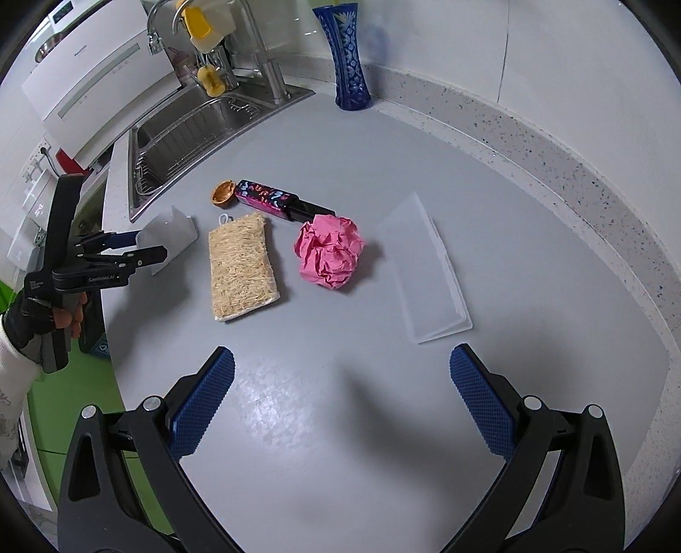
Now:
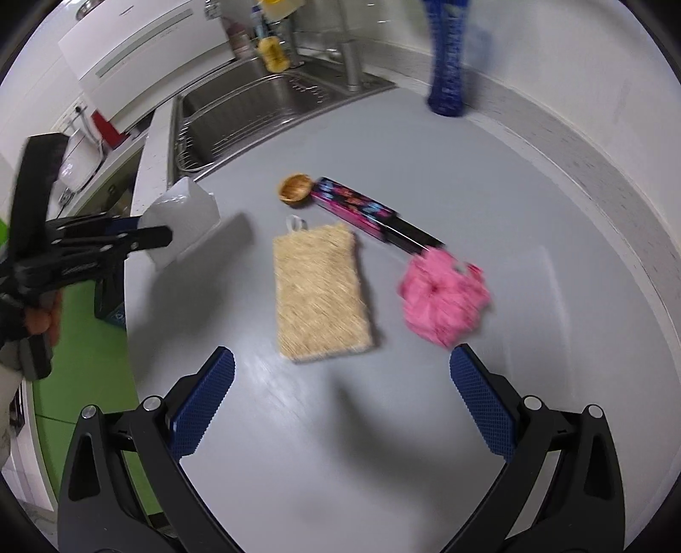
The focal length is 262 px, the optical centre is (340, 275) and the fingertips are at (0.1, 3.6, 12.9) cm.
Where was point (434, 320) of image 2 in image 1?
[320, 267]
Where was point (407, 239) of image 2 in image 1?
[303, 213]
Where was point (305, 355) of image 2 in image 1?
[232, 314]
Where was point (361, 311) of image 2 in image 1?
[267, 272]
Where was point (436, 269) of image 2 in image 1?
[320, 228]
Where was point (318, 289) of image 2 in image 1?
[236, 261]
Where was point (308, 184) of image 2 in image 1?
[233, 188]
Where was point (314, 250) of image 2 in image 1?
[234, 234]
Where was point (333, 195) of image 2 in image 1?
[248, 192]
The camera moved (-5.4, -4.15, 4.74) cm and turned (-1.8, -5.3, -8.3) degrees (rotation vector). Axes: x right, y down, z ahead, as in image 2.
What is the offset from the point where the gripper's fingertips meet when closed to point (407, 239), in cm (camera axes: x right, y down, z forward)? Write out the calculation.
In image 1: (303, 213)
Lens distortion: small
Without the rotation = (303, 213) rotated by (1.8, 5.3, 8.3) degrees = (337, 202)
Parallax in x = 337 - 407 = -70 px
Pixels from centre = 337 - 340 = -3 px
Depth = (focal length · move right - pixels from centre · move ahead) / parallax = (262 · (-5.4) - (-3) · 4.74) / (-70) = (-1414.8 - (-14.22)) / (-70) = -1400.58 / (-70) = 20.0 cm
Right of the camera ≈ 5.3 cm
Down from the camera ≈ -2.8 cm
Offset = (right, down, depth) - fingertips = (5.3, -2.8, 20.0) - (0.1, 3.6, 12.9) = (5.2, -6.4, 7.1) cm
Is that point where the fingertips would close? no
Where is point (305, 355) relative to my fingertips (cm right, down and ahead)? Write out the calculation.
In image 1: (232, 314)
Lens distortion: small
Without the rotation = (232, 314) rotated by (1.8, 5.3, 8.3) degrees = (256, 291)
Parallax in y = 291 - 355 = -64 px
Pixels from centre = 291 - 275 = 16 px
Depth = (focal length · move down - pixels from centre · move ahead) / parallax = (262 · (-4.15) - 16 · 4.74) / (-64) = (-1087.3 - 75.84) / (-64) = -1163.14 / (-64) = 18.2 cm
Right of the camera ≈ -2.5 cm
Down from the camera ≈ 5.8 cm
Offset = (right, down, depth) - fingertips = (-2.5, 5.8, 18.2) - (0.1, 3.6, 12.9) = (-2.6, 2.2, 5.3) cm
Is that point where the fingertips would close? no
